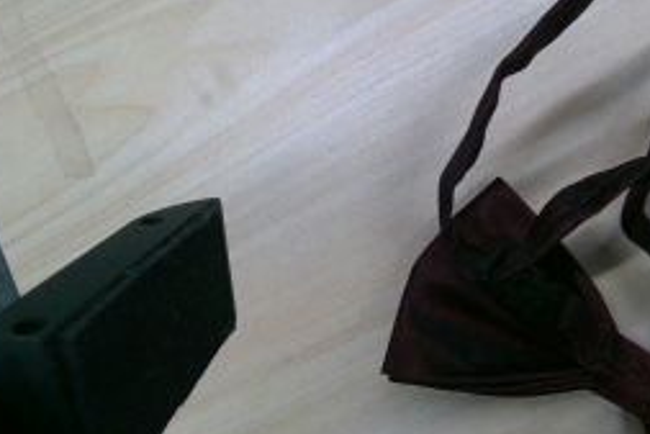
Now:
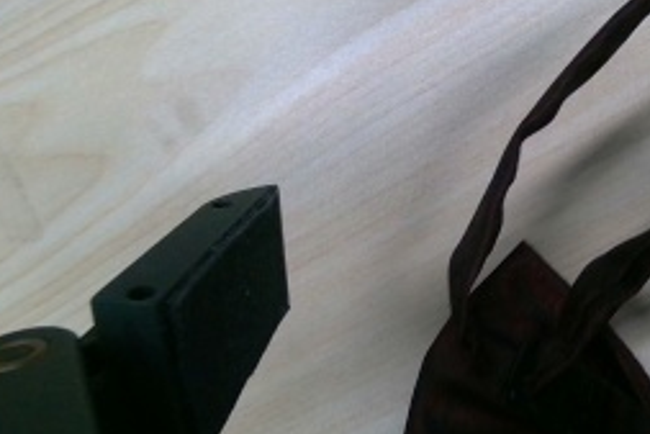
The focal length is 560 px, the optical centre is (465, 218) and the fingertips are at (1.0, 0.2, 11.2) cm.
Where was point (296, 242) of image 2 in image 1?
[309, 181]
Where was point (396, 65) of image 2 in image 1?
[398, 39]
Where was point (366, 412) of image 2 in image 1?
[364, 322]
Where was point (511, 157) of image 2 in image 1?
[492, 92]
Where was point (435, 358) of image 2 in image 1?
[422, 266]
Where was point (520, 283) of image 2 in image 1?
[496, 209]
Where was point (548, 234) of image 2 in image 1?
[520, 177]
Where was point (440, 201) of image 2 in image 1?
[431, 147]
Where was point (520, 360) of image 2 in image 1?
[491, 262]
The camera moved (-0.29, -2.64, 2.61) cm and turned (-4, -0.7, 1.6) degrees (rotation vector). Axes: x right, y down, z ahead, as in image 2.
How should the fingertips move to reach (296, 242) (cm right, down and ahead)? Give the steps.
Match in image 1: (309, 181)
Lens distortion: small
Without the rotation = (309, 181) rotated by (4, 0.7, -1.6) degrees = (314, 146)
Parallax in y = 146 - 242 = -96 px
Pixels from centre = 146 - 218 = -72 px
Depth = (focal length * move down - pixels from centre * move ahead) / parallax = (560 * (-2.64) - (-72) * 2.61) / (-96) = (-1478.4 - (-187.92)) / (-96) = -1290.48 / (-96) = 13.4 cm
Right of the camera = (x - centre x) * depth / focal length = (296 - 465) * 13.4 / 560 = -4.0 cm
Down from the camera = (y - centre y) * depth / focal length = (242 - 218) * 13.4 / 560 = 0.6 cm
From the fingertips = (right, down, depth) - fingertips = (-4.0, 0.6, 13.4) - (1.0, 0.2, 11.2) = (-5.0, 0.4, 2.2) cm
Is that point where the fingertips would close? no
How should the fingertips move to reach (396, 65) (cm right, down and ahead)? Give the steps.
Match in image 1: (398, 39)
Lens distortion: small
Without the rotation = (398, 39) rotated by (4, 0.7, -1.6) degrees = (398, -3)
Parallax in y = -3 - 65 = -68 px
Pixels from centre = -3 - 218 = -221 px
Depth = (focal length * move down - pixels from centre * move ahead) / parallax = (560 * (-2.64) - (-221) * 2.61) / (-68) = (-1478.4 - (-576.81)) / (-68) = -901.59 / (-68) = 13.3 cm
Right of the camera = (x - centre x) * depth / focal length = (396 - 465) * 13.3 / 560 = -1.6 cm
Down from the camera = (y - centre y) * depth / focal length = (65 - 218) * 13.3 / 560 = -3.6 cm
From the fingertips = (right, down, depth) - fingertips = (-1.6, -3.6, 13.3) - (1.0, 0.2, 11.2) = (-2.6, -3.8, 2.1) cm
Is that point where the fingertips would close? no
